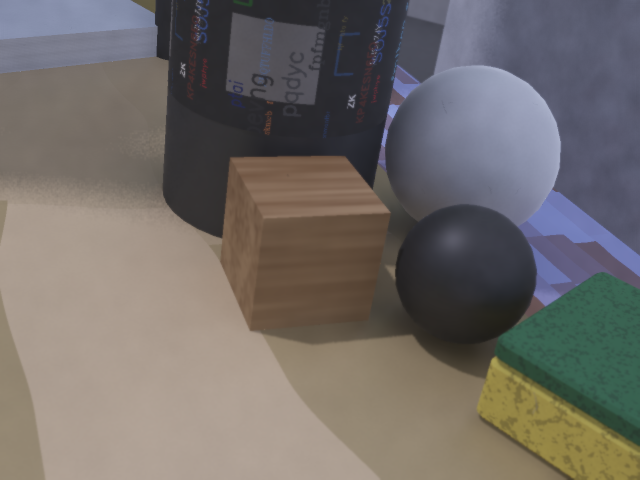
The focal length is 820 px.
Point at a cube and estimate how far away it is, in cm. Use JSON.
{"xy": [301, 240], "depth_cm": 22.1}
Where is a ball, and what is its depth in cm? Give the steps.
Pixel: (465, 274)
Opposite edges: (395, 274), (536, 274)
Apparent size = 536 - 395 = 141 px
True size ≈ 3.8 cm
Distance from the camera = focal length × true size / apparent size = 820 × 3.8 / 141 = 22.1 cm
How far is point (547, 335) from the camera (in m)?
0.204
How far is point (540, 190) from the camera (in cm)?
26.9
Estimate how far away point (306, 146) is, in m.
0.255
